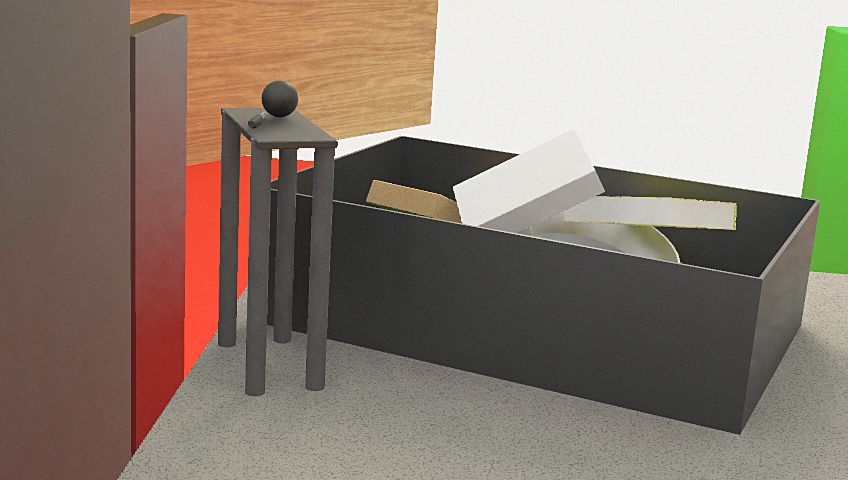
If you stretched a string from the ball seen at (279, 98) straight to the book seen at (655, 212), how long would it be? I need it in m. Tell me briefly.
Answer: roughly 0.46m
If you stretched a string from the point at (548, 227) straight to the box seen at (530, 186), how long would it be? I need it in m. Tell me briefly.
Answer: roughly 0.20m
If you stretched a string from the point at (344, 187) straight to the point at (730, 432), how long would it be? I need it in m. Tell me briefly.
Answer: roughly 0.64m
